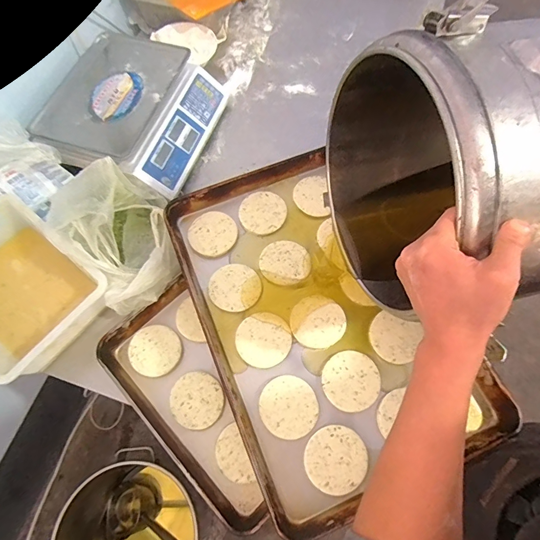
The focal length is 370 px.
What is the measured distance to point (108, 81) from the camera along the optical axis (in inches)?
32.44

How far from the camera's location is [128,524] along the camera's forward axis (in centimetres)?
119.9

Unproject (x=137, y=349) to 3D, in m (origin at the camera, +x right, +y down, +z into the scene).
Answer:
(-0.242, 0.146, 0.687)

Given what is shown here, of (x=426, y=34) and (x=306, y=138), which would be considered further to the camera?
(x=306, y=138)

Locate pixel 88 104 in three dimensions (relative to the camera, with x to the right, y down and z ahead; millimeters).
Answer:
(-386, -352, 798)

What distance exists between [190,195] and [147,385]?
14.35 inches

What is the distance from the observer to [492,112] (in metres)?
0.30

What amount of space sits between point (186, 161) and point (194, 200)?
0.463 feet

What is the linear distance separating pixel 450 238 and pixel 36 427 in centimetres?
136.1

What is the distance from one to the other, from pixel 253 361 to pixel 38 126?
0.63 metres

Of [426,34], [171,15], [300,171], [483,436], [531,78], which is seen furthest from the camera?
[171,15]

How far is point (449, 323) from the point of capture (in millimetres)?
326

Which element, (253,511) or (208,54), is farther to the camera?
(208,54)

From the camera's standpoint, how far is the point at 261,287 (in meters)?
0.68

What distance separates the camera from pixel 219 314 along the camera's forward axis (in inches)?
26.16

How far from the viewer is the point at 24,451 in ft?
3.83

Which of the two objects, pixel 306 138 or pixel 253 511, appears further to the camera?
pixel 306 138

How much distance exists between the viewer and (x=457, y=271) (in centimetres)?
30.9

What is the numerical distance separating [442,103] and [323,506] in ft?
1.81

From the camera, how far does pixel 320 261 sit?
0.69m

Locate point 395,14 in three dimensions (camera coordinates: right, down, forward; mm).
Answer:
(358, -726, 1064)

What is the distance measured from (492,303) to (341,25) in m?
1.02

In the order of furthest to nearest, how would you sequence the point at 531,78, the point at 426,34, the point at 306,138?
the point at 306,138, the point at 426,34, the point at 531,78
